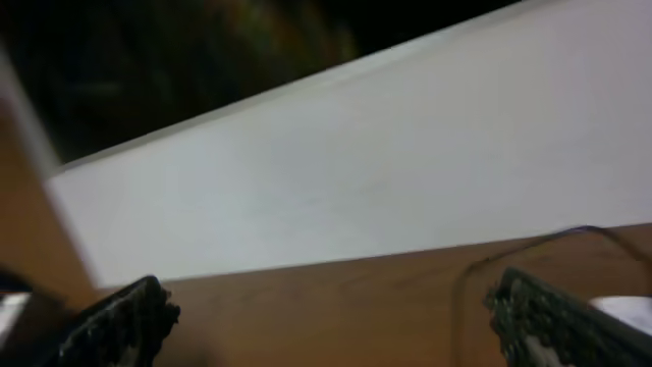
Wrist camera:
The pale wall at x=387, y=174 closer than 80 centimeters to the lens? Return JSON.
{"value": true}

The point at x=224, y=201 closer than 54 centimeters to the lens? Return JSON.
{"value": false}

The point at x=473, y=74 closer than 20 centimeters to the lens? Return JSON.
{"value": false}

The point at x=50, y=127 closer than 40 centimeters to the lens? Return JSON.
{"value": false}

